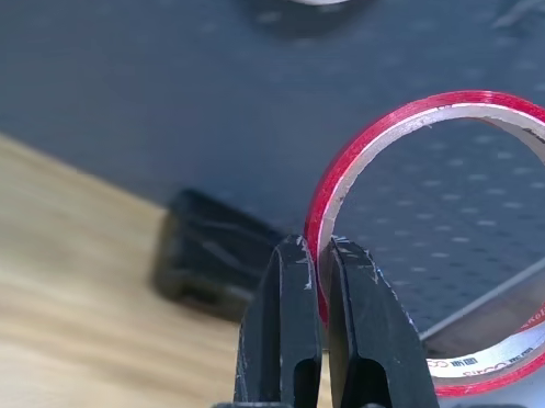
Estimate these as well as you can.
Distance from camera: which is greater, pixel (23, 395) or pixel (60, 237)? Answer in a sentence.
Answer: Pixel (60, 237) is farther.
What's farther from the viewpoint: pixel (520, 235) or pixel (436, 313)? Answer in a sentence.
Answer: The farther one is pixel (436, 313).
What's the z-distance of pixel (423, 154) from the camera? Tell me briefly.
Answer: Depth: 0.314 m.
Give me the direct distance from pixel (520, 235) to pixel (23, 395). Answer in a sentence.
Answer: I'd say 0.381 m.
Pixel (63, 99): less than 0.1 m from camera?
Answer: no
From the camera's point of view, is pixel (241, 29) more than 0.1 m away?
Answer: yes
